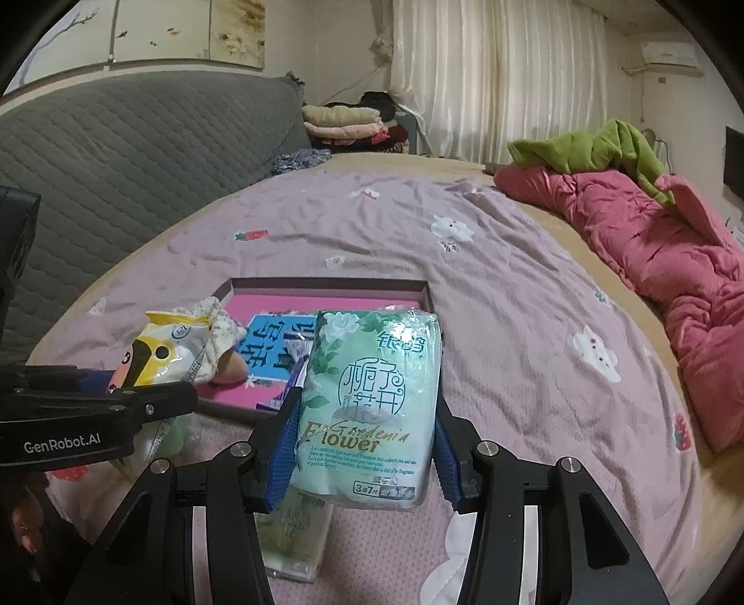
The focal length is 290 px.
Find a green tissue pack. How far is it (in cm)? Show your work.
Pixel: (372, 405)
Edges: (301, 397), (435, 415)
Size in the image = √((435 - 301)² + (415 - 397)²) = 135 px
Real size ≈ 4.9 cm
Depth = focal length × real size / size in the image = 290 × 4.9 / 135 = 10.5 cm
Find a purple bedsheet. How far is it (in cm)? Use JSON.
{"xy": [511, 326], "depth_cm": 33.9}
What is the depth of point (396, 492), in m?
0.083
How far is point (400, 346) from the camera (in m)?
0.106
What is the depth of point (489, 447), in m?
0.074
